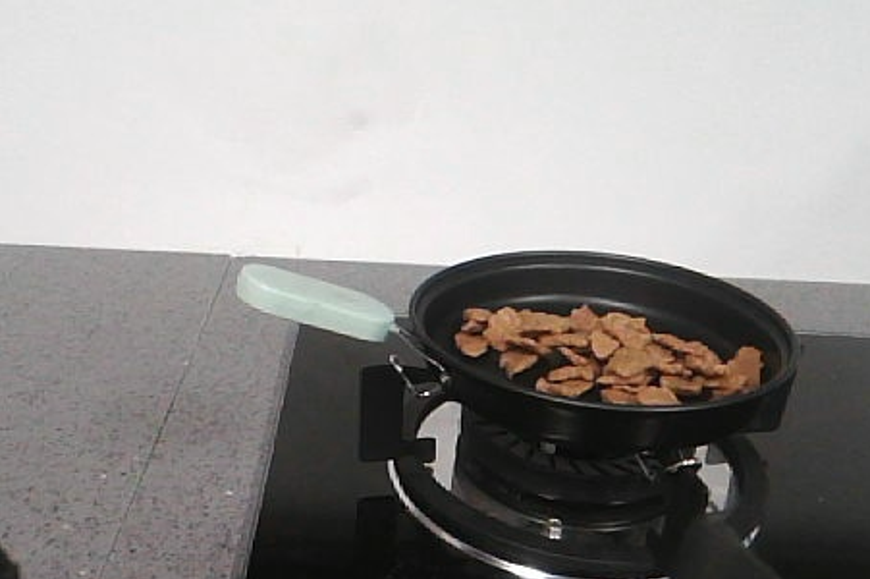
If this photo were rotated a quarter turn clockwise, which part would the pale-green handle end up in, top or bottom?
Top.
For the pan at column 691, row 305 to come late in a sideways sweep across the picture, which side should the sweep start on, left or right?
Left.
